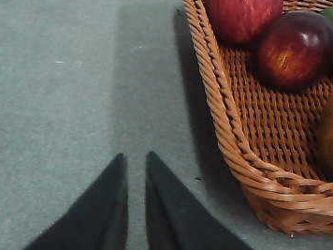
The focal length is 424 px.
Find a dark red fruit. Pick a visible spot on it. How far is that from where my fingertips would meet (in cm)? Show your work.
Where the fingertips would meet: at (140, 165), depth ≈ 12.3 cm
Dark red fruit: at (296, 49), depth ≈ 32.0 cm
Forward = object depth − fingertip depth = 32.0 − 12.3 = 19.7 cm
Right of the fingertips ≈ 11.8 cm
Down from the fingertips ≈ -4.0 cm
Distance = √(forward² + right² + down²) = √(19.7² + 11.8² + (-4.0)²) = 23.3 cm
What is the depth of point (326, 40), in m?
0.32
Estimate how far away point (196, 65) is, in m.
0.39
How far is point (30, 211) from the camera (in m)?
0.24
